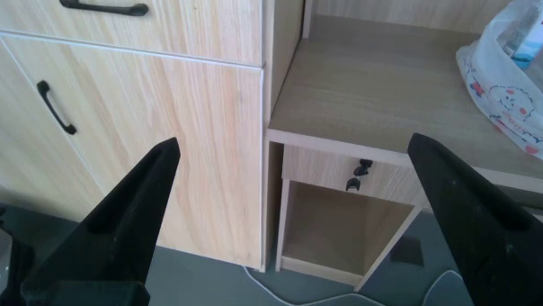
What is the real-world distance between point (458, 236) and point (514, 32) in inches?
23.83

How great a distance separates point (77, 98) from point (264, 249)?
0.58 m

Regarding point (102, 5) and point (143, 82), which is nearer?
point (102, 5)

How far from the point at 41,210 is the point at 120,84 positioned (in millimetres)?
954

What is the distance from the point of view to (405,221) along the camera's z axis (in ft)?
2.01

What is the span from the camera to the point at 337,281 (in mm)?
958

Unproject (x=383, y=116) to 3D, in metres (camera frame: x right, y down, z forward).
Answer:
(0.189, -0.061, 0.511)

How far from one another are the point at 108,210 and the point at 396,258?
44.42 inches

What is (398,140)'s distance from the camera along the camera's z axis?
47.3 cm

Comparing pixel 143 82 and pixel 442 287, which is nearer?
pixel 143 82

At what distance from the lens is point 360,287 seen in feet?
3.05

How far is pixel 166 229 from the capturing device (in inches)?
35.04

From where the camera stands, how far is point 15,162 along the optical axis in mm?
843

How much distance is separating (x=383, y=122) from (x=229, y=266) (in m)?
0.75

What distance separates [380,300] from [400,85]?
72.3cm

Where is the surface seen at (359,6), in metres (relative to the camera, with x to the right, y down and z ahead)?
(0.210, -0.351, 0.725)

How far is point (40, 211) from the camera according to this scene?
1.15 metres

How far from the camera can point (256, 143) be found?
51.7cm

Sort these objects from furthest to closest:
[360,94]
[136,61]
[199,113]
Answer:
1. [360,94]
2. [199,113]
3. [136,61]

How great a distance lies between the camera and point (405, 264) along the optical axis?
3.385 feet

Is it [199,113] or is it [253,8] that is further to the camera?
[199,113]

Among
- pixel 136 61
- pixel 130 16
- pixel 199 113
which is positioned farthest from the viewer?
pixel 199 113

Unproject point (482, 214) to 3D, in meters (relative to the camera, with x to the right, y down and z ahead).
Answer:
(0.060, 0.018, 0.086)
